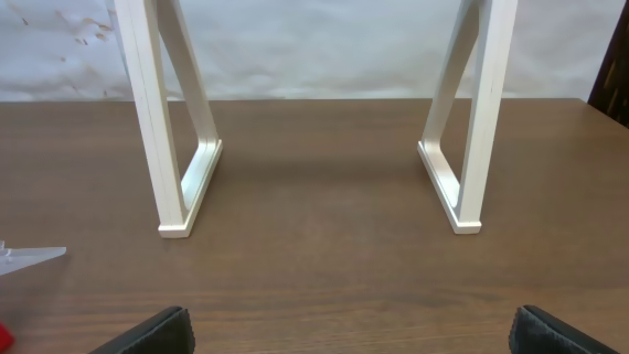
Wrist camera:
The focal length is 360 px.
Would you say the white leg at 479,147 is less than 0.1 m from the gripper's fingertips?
No

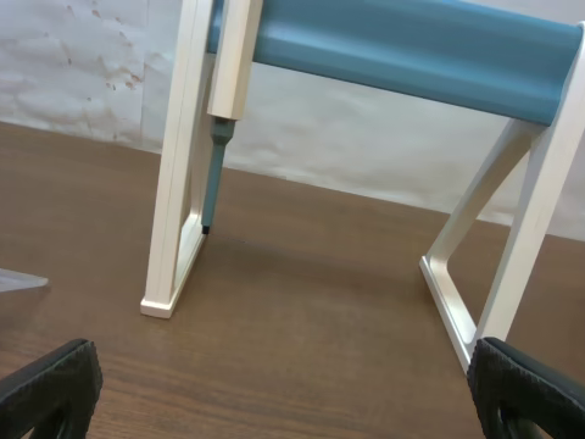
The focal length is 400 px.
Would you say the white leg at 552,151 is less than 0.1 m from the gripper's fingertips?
No

